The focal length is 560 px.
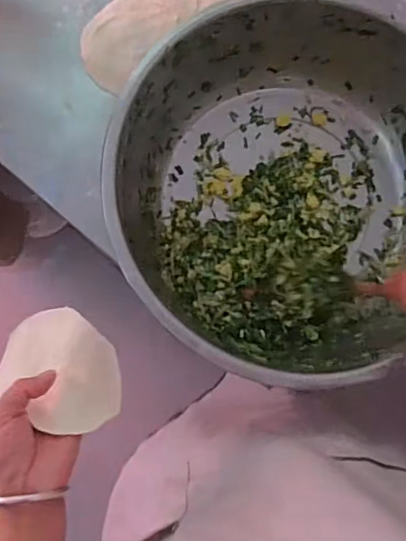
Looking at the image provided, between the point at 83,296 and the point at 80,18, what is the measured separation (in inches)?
36.53

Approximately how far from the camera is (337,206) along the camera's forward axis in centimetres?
66.7

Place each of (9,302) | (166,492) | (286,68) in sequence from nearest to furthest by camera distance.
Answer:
(166,492), (286,68), (9,302)

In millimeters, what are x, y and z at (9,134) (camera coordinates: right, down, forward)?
(-238, -168, 664)

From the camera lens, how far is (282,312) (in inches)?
24.02

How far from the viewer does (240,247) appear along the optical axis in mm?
621

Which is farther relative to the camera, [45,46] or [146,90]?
[45,46]

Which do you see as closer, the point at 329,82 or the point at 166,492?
the point at 166,492

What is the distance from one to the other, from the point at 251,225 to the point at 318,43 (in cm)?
22.3

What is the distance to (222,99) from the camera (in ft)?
2.201

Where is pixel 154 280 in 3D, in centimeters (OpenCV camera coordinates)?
(-5.0, 0.9, 57.3)

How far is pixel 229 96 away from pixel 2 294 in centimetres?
103.9

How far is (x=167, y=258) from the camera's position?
0.636 m

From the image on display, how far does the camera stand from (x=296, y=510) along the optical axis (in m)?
0.413

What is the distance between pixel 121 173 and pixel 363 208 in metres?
0.304

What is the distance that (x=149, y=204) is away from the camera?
25.04 inches

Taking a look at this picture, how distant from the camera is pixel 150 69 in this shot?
0.538 m

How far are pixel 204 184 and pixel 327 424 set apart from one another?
29.7 centimetres

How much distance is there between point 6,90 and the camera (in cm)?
66.0

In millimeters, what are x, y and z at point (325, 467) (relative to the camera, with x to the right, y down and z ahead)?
(99, 157, 464)

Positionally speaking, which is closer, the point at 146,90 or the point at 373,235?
the point at 146,90

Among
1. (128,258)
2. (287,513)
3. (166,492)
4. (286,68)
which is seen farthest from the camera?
(286,68)

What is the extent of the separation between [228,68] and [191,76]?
0.052 m
